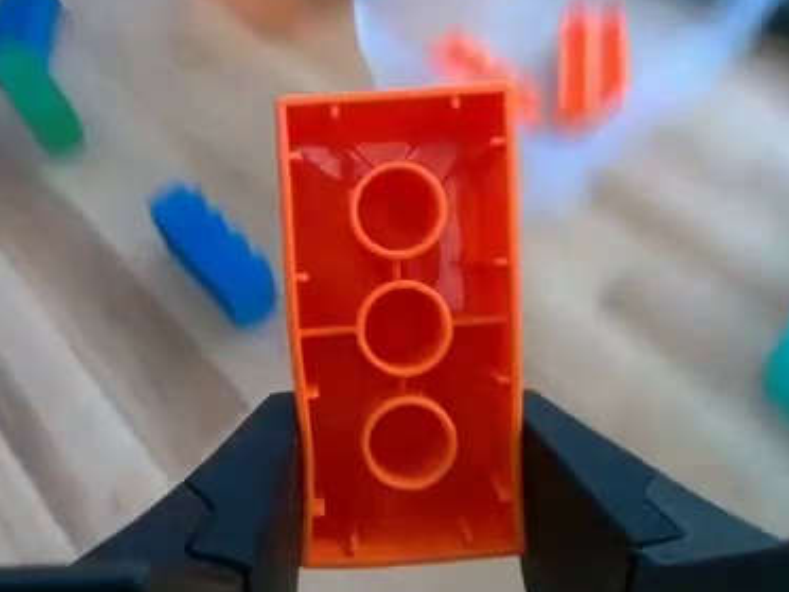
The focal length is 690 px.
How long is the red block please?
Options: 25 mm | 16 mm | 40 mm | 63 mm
63 mm

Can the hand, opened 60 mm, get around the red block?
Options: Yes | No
Yes

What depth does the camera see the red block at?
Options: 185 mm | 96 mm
96 mm

